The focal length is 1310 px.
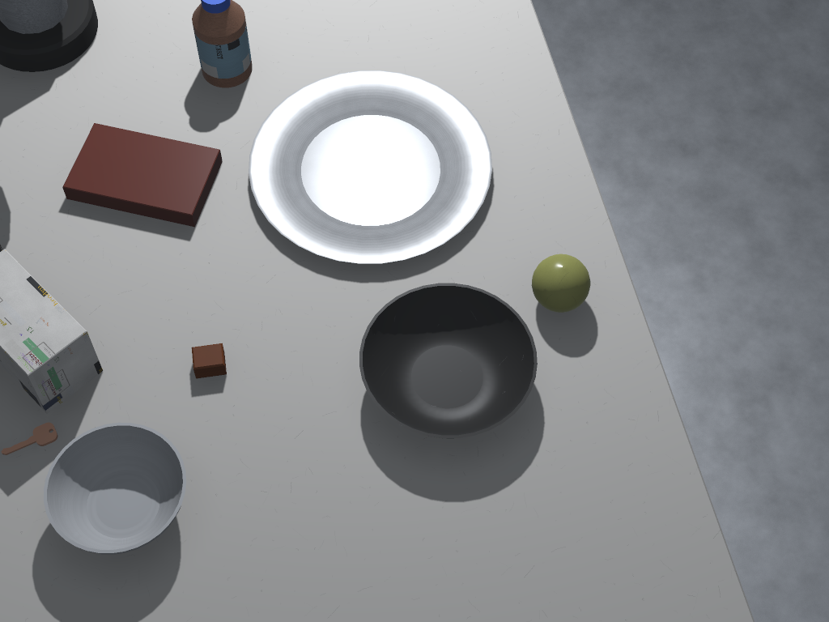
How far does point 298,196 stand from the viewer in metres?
1.349

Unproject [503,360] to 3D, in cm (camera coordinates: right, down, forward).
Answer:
(8.4, 4.7, 124.6)

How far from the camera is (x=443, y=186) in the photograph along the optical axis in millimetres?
1358

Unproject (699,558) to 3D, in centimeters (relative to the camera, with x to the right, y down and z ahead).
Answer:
(25.2, 21.8, 115.5)

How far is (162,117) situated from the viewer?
141.1 cm

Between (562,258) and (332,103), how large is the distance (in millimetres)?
328

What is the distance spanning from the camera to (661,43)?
231.4cm

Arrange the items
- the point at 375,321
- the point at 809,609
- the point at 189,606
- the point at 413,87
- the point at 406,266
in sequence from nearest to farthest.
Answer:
1. the point at 189,606
2. the point at 375,321
3. the point at 406,266
4. the point at 413,87
5. the point at 809,609

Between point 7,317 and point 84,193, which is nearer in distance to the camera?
point 7,317

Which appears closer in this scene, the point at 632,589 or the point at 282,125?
the point at 632,589

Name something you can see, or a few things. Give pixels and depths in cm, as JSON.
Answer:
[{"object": "box", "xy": [143, 174], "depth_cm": 134.4}, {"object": "bowl", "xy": [448, 360], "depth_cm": 125.3}]

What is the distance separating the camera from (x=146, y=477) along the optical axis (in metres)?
1.186

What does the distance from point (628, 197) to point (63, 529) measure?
1.258 m

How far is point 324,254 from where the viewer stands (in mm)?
1302

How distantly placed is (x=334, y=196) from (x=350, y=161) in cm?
4.8

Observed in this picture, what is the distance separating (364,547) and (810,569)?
2.922 feet

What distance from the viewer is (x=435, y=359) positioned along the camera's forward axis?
1.253 m

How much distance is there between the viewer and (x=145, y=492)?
3.870 feet
